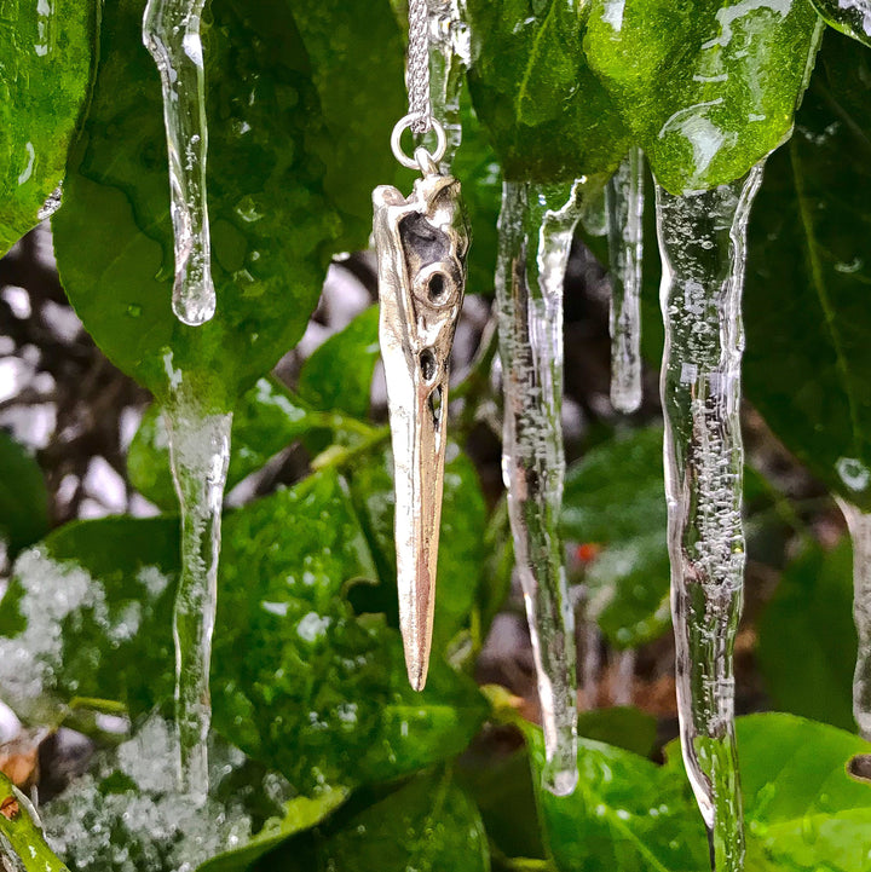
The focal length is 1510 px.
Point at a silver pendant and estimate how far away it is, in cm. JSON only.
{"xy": [420, 377], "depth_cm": 13.9}
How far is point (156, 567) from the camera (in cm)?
20.4
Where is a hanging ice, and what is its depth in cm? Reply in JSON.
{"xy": [540, 443], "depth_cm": 15.9}
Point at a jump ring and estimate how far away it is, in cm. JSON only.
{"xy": [404, 127], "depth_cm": 14.3}
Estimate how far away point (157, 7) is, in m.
0.137
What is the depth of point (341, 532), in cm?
19.2
